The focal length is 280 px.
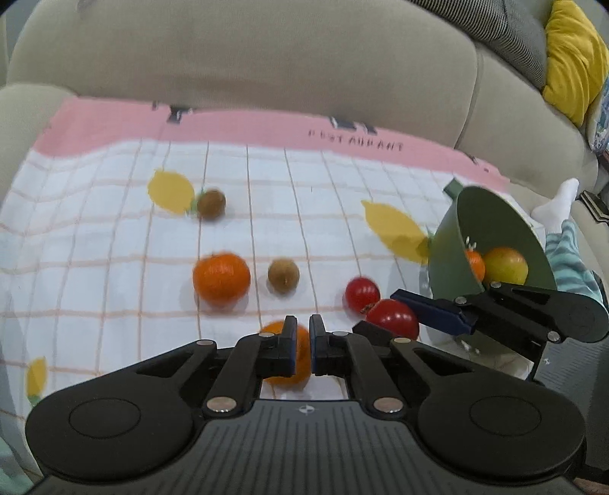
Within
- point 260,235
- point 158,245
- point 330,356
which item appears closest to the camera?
point 330,356

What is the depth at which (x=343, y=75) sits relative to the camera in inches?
15.82

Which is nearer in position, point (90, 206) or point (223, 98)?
point (90, 206)

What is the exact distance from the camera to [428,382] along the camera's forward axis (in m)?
0.066

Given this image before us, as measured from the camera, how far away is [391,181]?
1.194 feet

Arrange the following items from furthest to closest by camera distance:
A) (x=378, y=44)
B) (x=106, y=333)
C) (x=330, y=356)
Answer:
(x=378, y=44), (x=106, y=333), (x=330, y=356)

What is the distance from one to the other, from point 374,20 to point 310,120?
0.228 m

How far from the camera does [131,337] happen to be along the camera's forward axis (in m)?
0.177

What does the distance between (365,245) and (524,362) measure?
0.802 ft

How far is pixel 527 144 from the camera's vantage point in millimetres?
546

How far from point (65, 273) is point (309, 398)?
0.235 meters

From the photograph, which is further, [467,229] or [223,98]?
[223,98]

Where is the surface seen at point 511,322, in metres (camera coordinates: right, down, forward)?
(0.107, 0.035, 0.117)

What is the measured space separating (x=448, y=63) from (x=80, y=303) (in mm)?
669

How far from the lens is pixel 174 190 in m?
0.260

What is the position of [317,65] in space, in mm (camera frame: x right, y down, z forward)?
(18, -305, 384)

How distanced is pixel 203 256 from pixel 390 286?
173 millimetres

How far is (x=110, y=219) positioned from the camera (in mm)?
224

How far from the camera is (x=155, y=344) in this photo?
0.180 m

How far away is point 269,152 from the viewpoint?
33.2 cm

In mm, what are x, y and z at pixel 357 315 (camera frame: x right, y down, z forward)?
(44, 52, 237)

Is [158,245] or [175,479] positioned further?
[158,245]

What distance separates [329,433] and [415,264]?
26.3cm
